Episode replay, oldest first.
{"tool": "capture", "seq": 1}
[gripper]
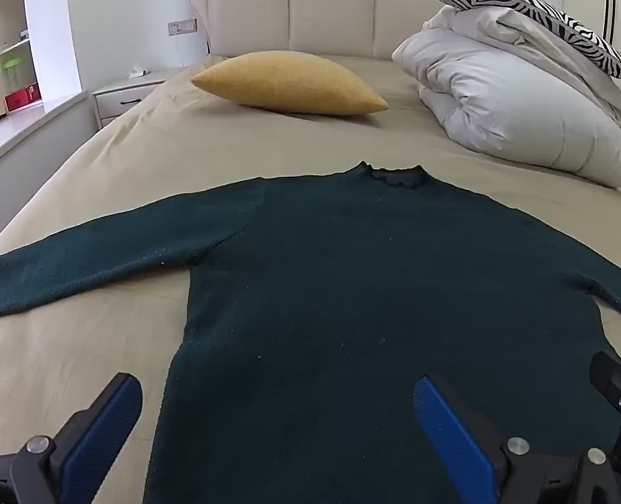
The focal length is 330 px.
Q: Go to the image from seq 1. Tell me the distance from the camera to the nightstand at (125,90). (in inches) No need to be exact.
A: Around 55in.
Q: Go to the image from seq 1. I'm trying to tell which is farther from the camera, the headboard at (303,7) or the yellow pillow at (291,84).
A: The headboard is further.
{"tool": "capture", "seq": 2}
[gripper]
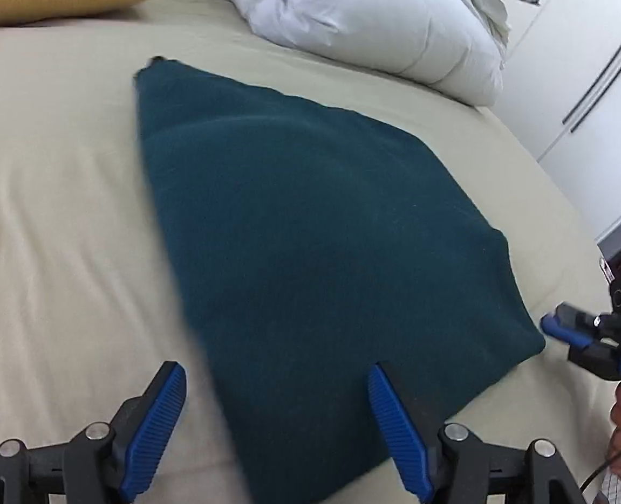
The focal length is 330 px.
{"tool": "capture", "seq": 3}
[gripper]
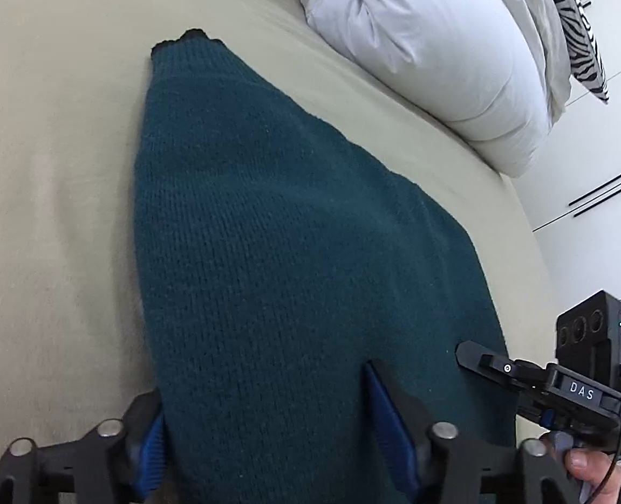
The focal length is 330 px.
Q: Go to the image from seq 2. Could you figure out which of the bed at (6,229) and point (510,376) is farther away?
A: point (510,376)
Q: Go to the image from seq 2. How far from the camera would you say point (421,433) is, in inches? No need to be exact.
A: Close to 3in.
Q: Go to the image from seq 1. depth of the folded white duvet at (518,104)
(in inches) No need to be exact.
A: Close to 20in.
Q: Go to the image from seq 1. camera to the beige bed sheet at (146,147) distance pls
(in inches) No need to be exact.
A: Around 21in.
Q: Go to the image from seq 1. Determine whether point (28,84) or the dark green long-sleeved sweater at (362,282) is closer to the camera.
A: The dark green long-sleeved sweater at (362,282) is closer.
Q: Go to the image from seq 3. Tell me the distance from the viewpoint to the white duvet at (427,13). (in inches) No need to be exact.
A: Somewhere near 11in.
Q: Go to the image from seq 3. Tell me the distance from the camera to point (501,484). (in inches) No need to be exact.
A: Somewhere near 2in.
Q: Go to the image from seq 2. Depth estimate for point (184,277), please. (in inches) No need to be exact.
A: Approximately 5in.
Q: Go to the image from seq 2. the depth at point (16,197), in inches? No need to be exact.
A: Roughly 5in from the viewpoint.
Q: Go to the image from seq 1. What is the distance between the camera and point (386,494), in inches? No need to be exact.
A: About 6in from the camera.
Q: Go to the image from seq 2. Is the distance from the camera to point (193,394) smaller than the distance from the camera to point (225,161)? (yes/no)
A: yes
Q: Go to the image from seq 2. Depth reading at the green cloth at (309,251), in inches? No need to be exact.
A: About 6in from the camera.
